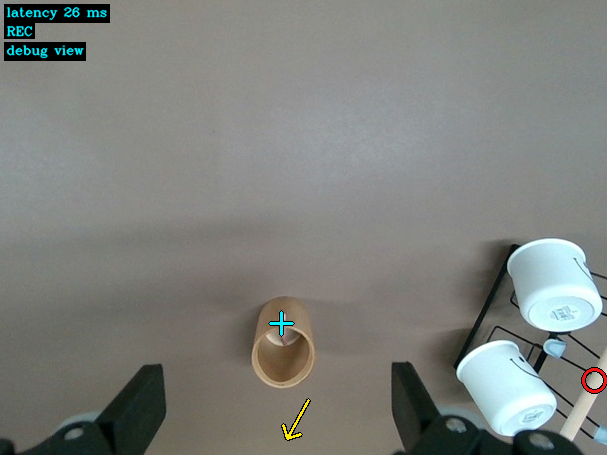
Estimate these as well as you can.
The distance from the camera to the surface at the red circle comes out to 18.1 inches.
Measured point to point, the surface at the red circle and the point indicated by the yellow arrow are 17.6 inches apart.
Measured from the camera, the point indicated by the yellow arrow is 25.0 inches away.
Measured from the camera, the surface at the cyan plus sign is 19.0 inches away.
